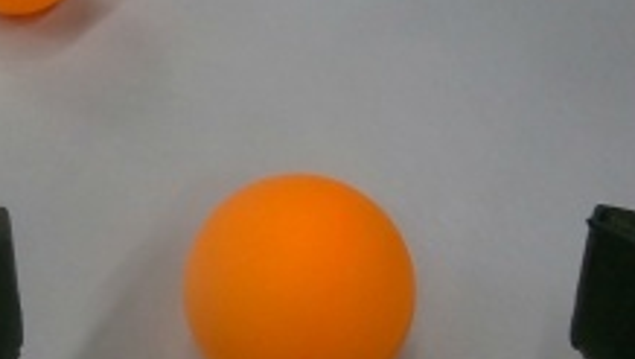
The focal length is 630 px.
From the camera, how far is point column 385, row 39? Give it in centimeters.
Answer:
19.7 cm or so.
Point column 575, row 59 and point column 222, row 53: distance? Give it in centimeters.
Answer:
It comes to 11.0 cm.
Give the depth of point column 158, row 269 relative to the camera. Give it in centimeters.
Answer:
It's roughly 13.1 cm from the lens.
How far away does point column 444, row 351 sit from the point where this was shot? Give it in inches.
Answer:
Close to 5.3 in.
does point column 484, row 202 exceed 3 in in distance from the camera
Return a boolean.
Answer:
true
